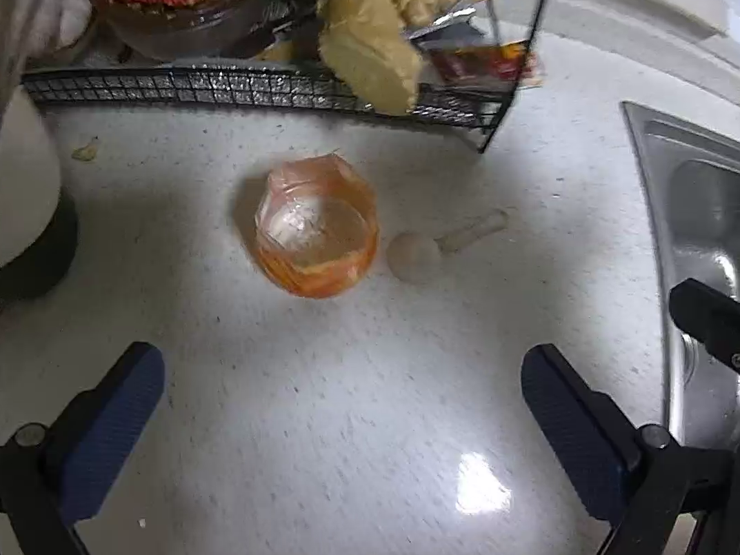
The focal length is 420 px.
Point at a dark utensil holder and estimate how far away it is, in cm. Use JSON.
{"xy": [48, 259], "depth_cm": 20.3}
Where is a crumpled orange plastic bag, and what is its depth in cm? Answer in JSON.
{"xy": [314, 233], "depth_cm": 24.5}
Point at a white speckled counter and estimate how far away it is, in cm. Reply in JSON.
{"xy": [334, 414], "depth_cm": 21.4}
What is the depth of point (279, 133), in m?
0.275
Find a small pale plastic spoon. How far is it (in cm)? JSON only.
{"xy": [435, 245], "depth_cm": 25.2}
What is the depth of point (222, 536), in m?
0.182
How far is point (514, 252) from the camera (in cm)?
25.3
